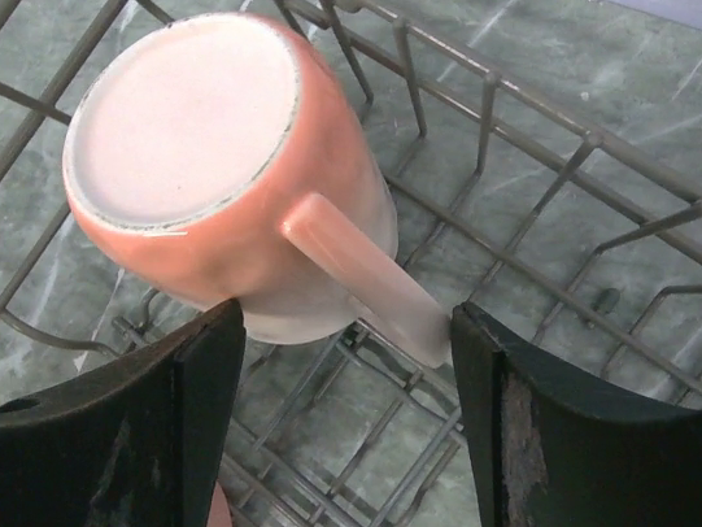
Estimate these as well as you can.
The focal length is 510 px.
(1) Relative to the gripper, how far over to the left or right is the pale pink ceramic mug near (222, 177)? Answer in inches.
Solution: 1.2 left
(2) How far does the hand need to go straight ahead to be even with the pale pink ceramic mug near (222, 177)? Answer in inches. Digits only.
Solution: 0.2
